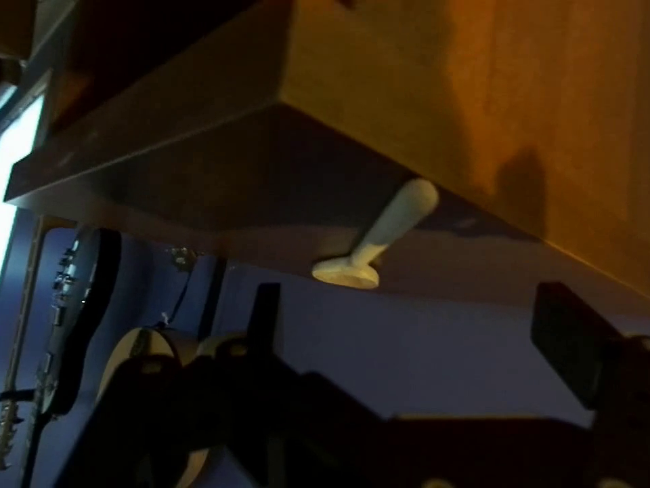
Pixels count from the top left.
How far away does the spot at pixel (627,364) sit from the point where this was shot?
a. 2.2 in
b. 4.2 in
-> b
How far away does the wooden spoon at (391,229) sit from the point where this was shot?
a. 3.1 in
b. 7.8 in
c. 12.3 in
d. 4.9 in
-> b
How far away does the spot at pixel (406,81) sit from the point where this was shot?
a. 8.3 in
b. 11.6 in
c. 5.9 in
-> c
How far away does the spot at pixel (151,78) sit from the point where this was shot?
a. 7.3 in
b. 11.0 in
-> a
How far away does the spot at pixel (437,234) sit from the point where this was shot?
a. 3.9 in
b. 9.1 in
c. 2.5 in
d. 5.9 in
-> b
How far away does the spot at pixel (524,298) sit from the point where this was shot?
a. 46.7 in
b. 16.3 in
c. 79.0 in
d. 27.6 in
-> b
